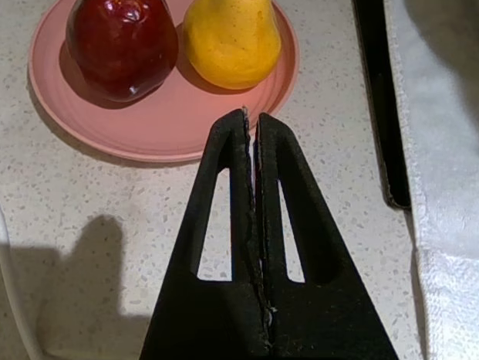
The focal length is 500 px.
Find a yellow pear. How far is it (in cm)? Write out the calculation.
Position in the image: (231, 23)
Edge pixels: (184, 34), (276, 24)
Span in the image = sqrt((276 - 184)^2 + (34 - 24)^2) = 93 px
Physical span ≈ 6.2 cm
Depth = focal length * physical span / span in the image = 500 * 6.2 / 93 = 33.3 cm
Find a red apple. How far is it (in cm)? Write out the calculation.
Position in the image: (121, 36)
Edge pixels: (75, 62), (166, 7)
Span in the image = sqrt((166 - 75)^2 + (62 - 7)^2) = 106 px
Physical span ≈ 6.4 cm
Depth = focal length * physical span / span in the image = 500 * 6.4 / 106 = 30.2 cm
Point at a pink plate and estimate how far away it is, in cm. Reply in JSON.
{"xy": [152, 129], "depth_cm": 33.4}
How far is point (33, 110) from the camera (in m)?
0.343
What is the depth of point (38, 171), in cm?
31.8
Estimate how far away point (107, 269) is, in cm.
28.6
